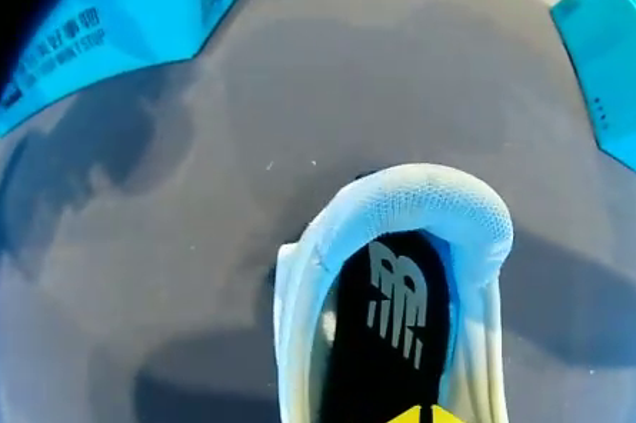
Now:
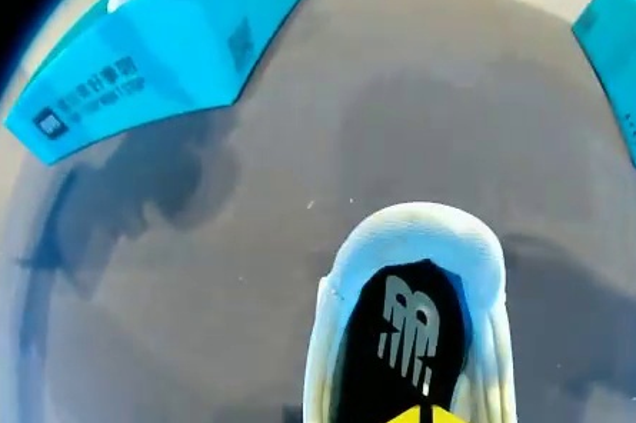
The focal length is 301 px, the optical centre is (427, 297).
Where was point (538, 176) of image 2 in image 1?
[504, 148]
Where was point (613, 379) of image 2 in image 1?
[570, 350]
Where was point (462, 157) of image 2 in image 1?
[430, 124]
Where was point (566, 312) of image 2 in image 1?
[527, 283]
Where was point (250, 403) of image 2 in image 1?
[210, 384]
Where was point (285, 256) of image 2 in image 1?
[242, 221]
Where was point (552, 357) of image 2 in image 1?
[513, 328]
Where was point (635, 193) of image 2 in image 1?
[597, 173]
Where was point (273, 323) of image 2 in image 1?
[230, 295]
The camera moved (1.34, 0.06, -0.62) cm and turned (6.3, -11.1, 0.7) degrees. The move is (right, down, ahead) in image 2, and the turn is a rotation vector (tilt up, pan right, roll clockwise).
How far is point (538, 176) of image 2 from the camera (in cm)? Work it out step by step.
Same point in image 1: (504, 148)
Lens distortion: too large to triangulate
Depth ≈ 22.2 cm
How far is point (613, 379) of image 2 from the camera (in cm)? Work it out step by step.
Same point in image 1: (570, 350)
Lens distortion: too large to triangulate
Depth ≈ 21.4 cm
